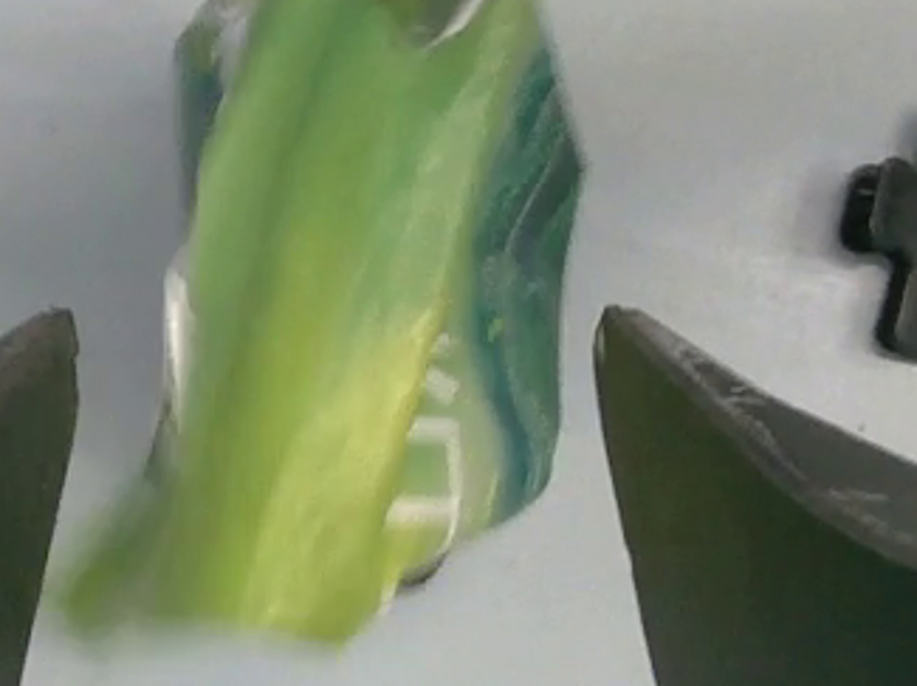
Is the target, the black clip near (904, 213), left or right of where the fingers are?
right
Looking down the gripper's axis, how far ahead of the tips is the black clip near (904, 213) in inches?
6.9 in
